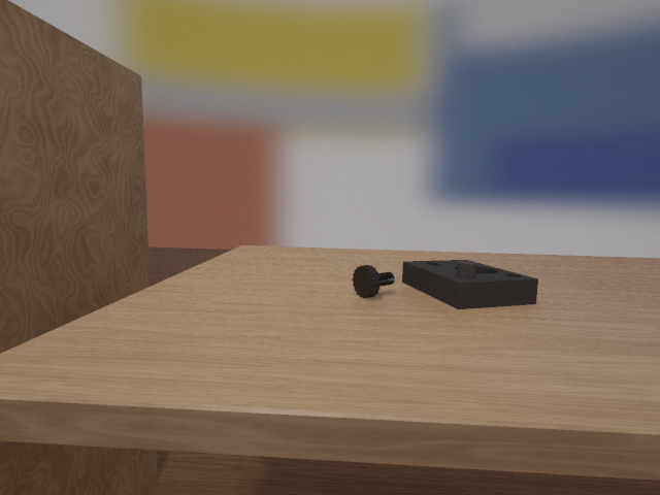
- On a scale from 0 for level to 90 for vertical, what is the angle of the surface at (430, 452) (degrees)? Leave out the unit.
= 90
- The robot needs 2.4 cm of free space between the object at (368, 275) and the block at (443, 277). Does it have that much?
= yes
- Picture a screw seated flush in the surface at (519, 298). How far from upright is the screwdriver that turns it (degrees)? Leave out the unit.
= 90
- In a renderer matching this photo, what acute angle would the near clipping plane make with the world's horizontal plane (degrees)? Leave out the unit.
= 82
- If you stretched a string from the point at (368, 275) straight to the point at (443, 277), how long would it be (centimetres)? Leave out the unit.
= 8.6
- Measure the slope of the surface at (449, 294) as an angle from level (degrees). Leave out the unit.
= 90
